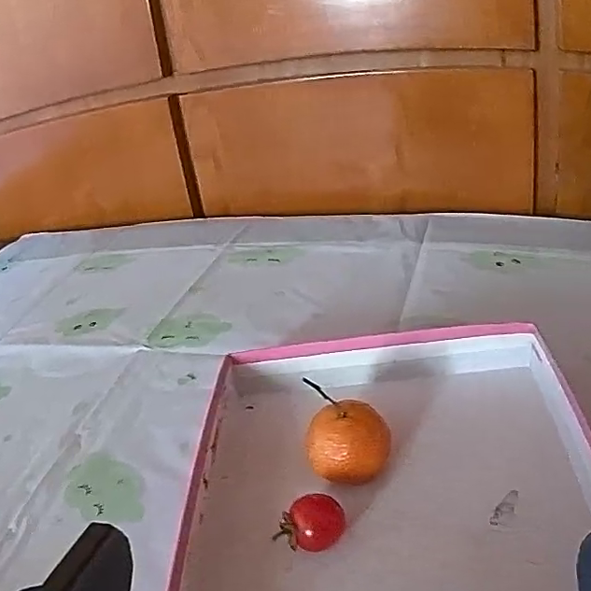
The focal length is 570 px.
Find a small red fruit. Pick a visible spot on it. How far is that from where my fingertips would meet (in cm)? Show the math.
Where the fingertips would meet: at (350, 512), depth ≈ 13.1 cm
Small red fruit: at (313, 523), depth ≈ 23.8 cm
Ahead = object depth - fingertip depth = 23.8 - 13.1 = 10.7 cm
Right of the fingertips ≈ -1.6 cm
Down from the fingertips ≈ 3.3 cm
Distance = sqrt(ahead^2 + right^2 + down^2) = sqrt(10.7^2 + (-1.6)^2 + 3.3^2) = 11.3 cm
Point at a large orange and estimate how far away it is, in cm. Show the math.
Position in the image: (344, 435)
Opposite edges: (305, 442), (389, 442)
Span in the image = 389 - 305 = 84 px
Actual span ≈ 3.9 cm
Depth = focal length * actual span / span in the image = 570 * 3.9 / 84 = 26.5 cm
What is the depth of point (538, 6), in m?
0.417
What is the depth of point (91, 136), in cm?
58.5
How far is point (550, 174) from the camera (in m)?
0.512
